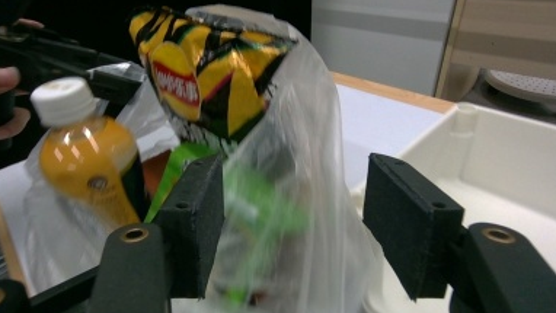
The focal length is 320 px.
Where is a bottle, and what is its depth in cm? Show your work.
Location: (90, 160)
Opposite edges: (73, 77), (101, 222)
Size in pixels = sqrt((101 - 73)^2 + (222 - 77)^2) = 148 px
Actual size: about 9.5 cm
Depth = focal length * actual size / size in pixels = 320 * 9.5 / 148 = 20.5 cm
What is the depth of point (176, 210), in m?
0.07
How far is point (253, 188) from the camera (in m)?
0.18
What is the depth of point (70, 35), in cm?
107.7
